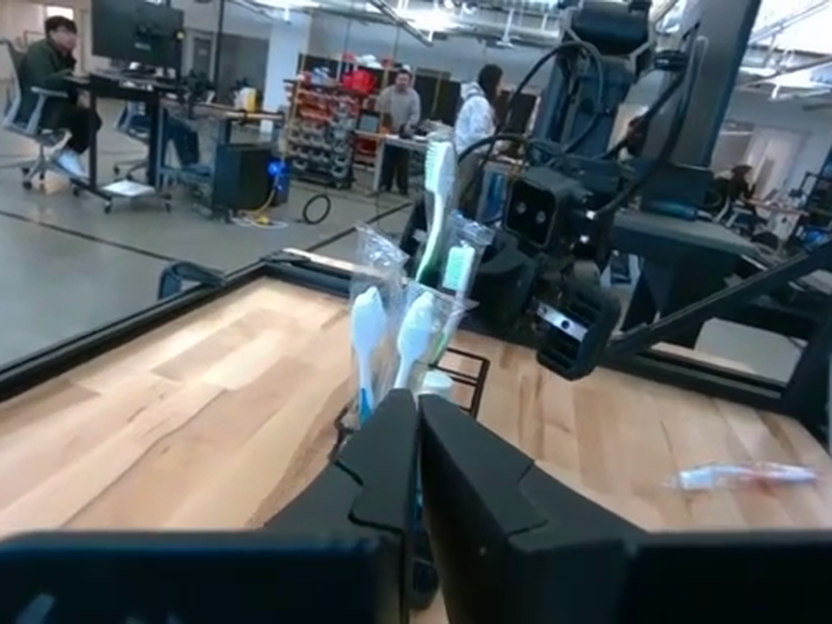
Robot, how far forward along the approach axis is the toothbrush seen at column 413, row 340 from your fingertips?
0.124 meters
